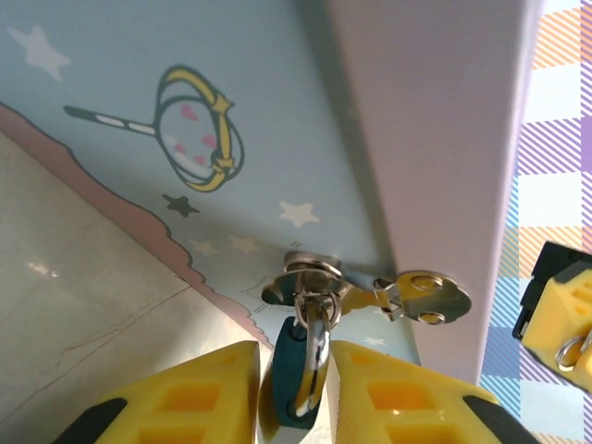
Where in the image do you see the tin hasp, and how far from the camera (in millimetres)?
(310, 277), 69mm
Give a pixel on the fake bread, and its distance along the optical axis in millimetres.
Not in the image.
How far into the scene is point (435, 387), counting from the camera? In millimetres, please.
66
